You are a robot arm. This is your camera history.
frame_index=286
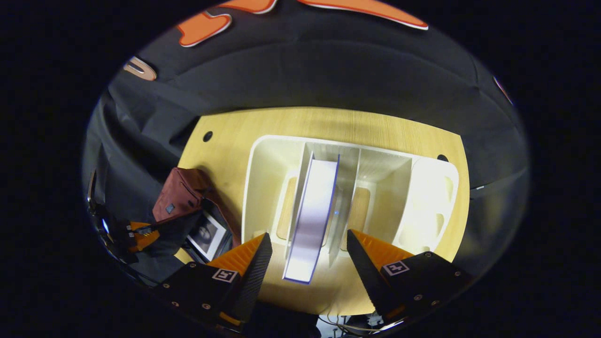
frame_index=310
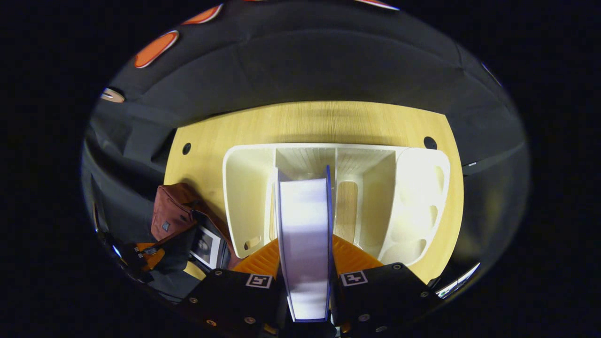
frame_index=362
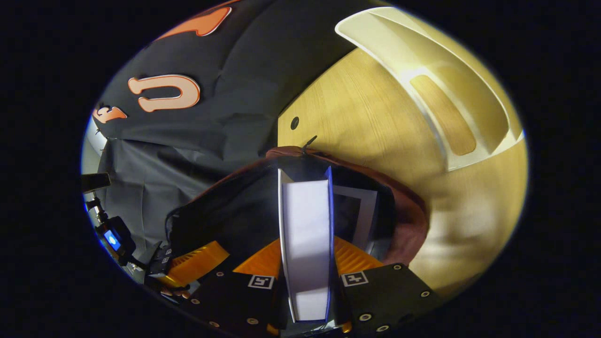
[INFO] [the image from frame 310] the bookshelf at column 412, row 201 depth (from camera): 16cm
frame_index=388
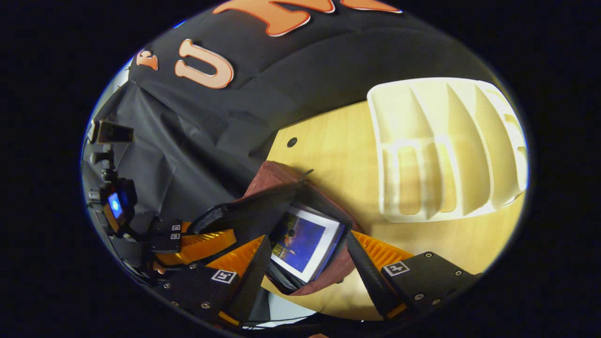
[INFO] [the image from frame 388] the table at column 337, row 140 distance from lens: 44cm
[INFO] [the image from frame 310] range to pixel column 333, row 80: 24cm
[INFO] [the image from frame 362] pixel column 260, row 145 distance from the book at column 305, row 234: 58cm
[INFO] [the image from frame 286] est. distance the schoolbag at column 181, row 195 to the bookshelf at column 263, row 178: 31cm
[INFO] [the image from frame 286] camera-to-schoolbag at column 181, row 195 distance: 35cm
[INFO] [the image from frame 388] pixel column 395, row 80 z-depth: 29cm
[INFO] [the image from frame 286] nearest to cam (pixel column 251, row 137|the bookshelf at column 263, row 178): The bookshelf at column 263, row 178
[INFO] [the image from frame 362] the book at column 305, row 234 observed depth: 11cm
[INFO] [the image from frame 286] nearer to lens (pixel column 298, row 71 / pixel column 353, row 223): Pixel column 298, row 71
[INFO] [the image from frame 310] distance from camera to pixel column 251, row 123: 40cm
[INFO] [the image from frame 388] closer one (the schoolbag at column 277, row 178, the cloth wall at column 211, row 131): The schoolbag
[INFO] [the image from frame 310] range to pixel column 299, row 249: 11cm
